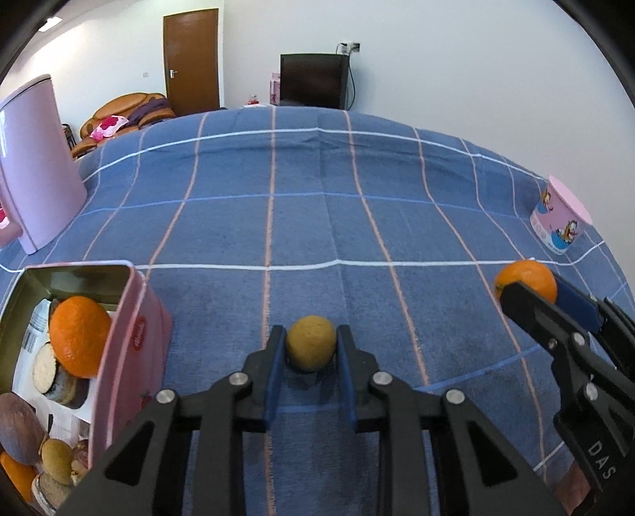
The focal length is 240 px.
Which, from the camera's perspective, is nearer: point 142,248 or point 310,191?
point 142,248

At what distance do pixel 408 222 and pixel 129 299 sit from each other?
0.219 metres

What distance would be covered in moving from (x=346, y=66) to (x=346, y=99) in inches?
10.54

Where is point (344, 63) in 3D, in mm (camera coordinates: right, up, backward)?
(193, 1176, -989)

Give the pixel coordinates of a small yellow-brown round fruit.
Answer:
[310,343]

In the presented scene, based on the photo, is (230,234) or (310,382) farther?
(230,234)

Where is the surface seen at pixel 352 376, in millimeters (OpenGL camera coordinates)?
(15, -38, -80)

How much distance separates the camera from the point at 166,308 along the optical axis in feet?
0.437

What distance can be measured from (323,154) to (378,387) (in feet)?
0.774

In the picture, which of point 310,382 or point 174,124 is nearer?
point 310,382

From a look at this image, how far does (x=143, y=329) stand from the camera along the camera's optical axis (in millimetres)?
94

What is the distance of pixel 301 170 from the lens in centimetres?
23.6

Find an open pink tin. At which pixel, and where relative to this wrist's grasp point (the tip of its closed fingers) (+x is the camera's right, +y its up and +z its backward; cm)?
(133,317), offset (-8.0, 1.4, 4.3)

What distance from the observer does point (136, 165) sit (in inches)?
8.95

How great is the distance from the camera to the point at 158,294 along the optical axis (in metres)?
0.139

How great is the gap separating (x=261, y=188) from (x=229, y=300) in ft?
0.420

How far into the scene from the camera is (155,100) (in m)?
2.091

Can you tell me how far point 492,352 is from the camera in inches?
4.93

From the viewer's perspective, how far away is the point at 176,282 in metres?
0.147
